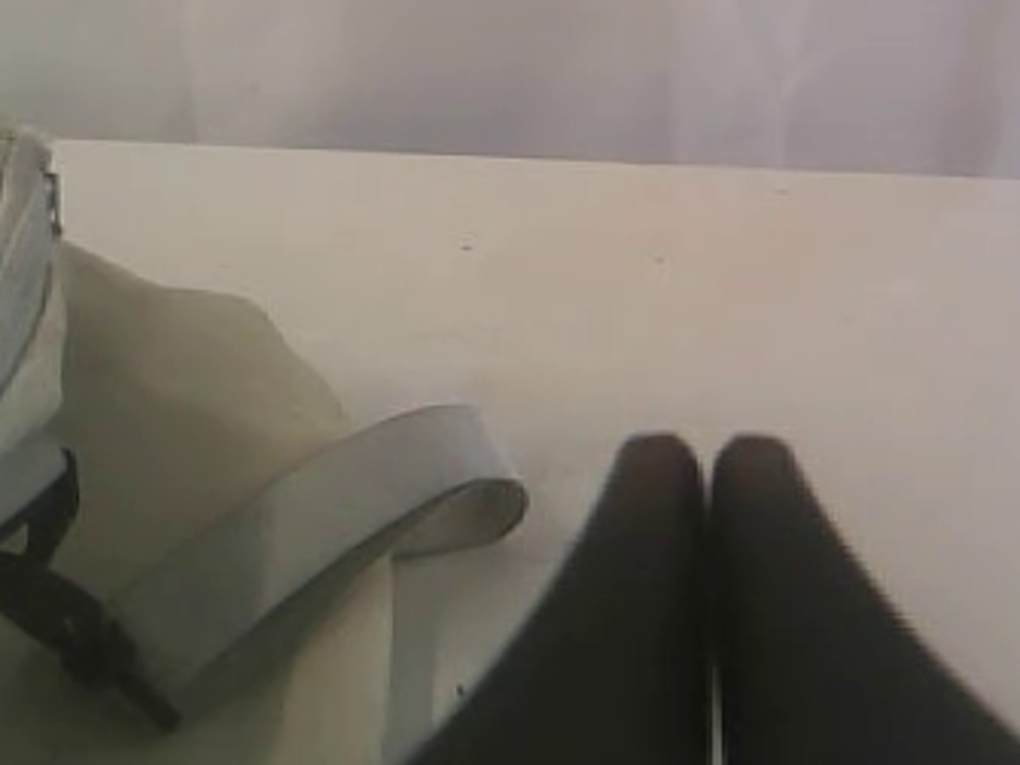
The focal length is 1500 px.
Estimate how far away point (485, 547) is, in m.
0.466
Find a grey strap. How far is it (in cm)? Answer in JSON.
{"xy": [418, 483], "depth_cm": 43.8}
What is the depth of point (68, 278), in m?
0.445
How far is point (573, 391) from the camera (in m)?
0.560
